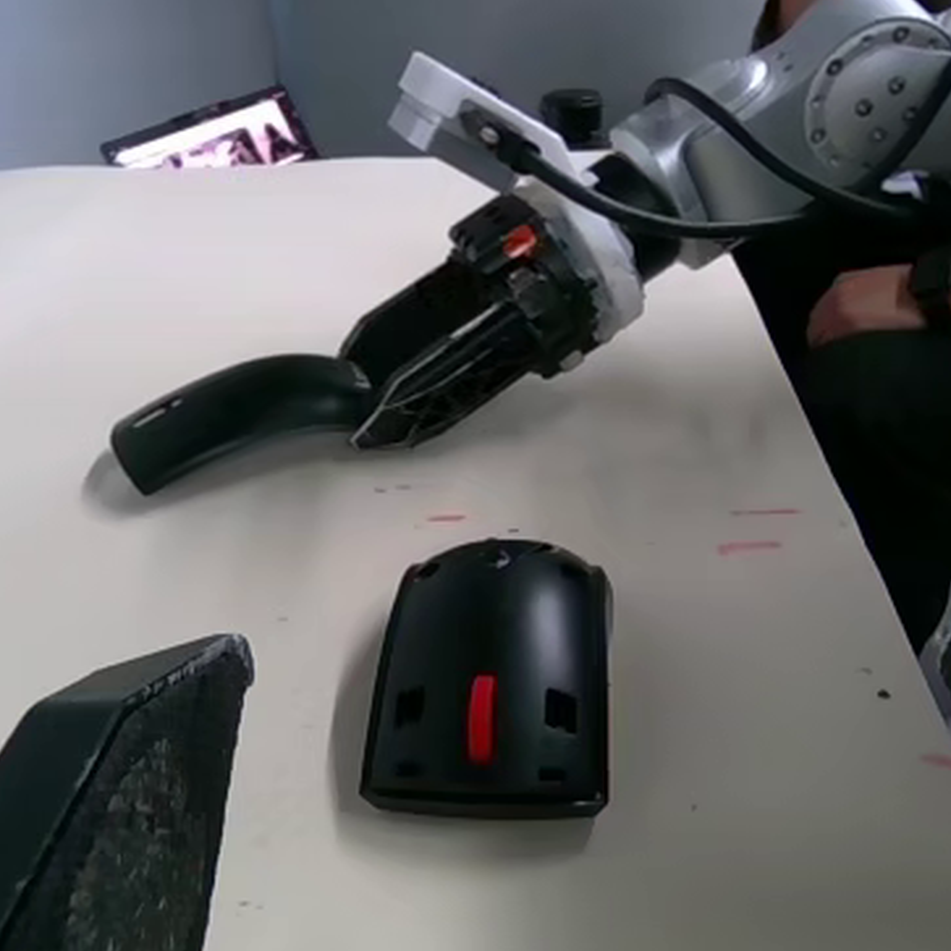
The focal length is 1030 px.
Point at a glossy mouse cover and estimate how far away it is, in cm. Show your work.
Location: (488, 711)
Edge pixels: (377, 676), (605, 680)
Span in pixels = √((605 − 377)² + (680 − 676)²) = 228 px
Physical span ≈ 5.7 cm
Distance = focal length × physical span / span in pixels = 1030 × 5.7 / 228 = 25.8 cm
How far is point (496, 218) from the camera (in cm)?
36.7
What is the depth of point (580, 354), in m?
0.382
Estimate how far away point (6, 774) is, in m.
0.068
